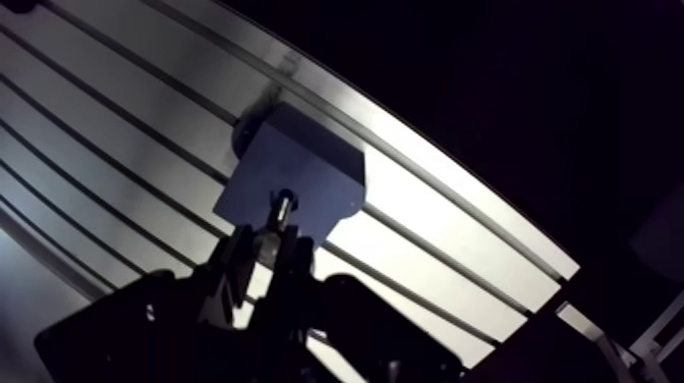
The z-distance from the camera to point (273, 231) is 7.1 inches.
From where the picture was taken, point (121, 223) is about 13.8 inches away.
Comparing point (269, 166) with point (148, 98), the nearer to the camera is point (269, 166).
